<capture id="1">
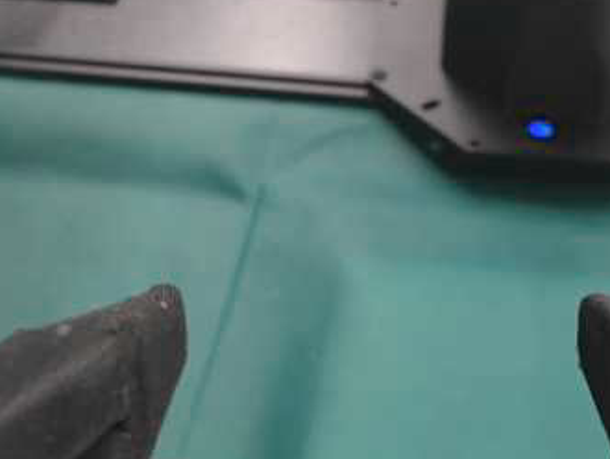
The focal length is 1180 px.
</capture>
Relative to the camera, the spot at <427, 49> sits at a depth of 666 mm.
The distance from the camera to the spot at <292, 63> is 710 mm.
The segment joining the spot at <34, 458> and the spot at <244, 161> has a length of 524 mm.
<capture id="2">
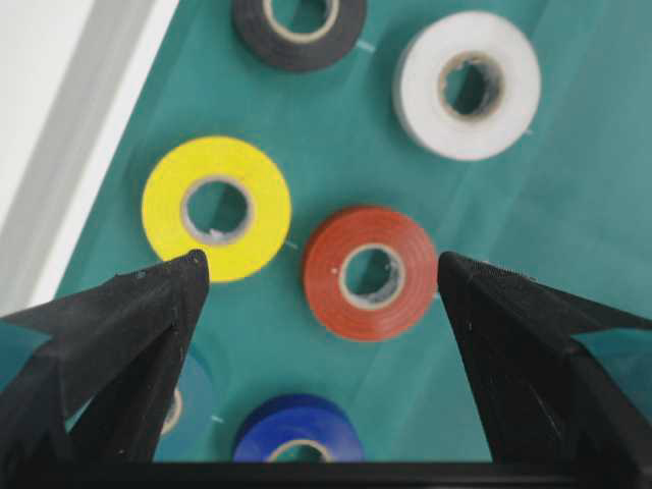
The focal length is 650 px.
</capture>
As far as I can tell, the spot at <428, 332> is 388 mm from the camera.
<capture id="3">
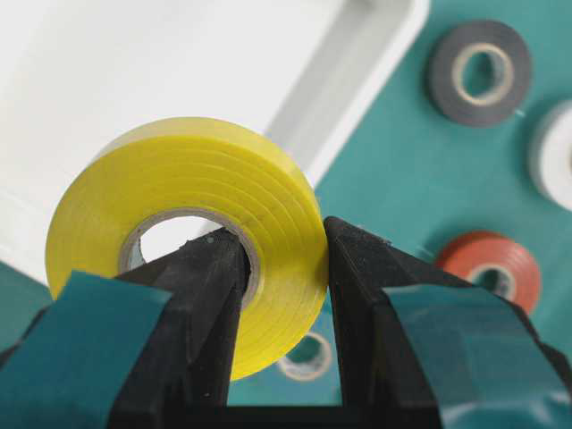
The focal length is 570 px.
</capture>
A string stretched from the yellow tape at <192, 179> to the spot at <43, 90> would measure 272 mm.
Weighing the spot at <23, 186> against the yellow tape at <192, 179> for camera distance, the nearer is the yellow tape at <192, 179>.
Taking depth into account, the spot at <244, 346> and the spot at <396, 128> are 263 mm apart.
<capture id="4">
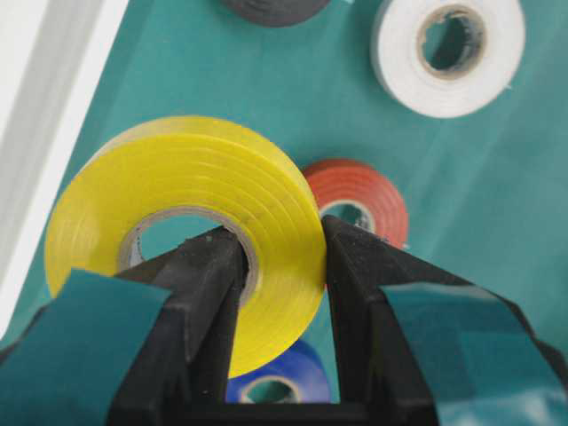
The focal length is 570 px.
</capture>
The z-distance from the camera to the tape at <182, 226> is 326 mm.
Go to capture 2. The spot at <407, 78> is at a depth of 338 mm.
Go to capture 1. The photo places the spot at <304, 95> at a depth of 663 mm.
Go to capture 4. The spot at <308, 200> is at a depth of 141 mm.
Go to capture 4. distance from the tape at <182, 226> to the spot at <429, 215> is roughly 148 mm
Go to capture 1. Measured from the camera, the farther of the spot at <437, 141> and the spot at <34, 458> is the spot at <437, 141>.
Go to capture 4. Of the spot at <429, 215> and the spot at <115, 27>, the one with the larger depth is the spot at <429, 215>.
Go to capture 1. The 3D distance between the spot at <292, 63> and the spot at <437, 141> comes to 132 mm.
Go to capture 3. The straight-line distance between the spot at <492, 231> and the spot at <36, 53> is 333 mm.
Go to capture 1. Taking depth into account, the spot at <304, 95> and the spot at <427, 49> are 75 mm apart.
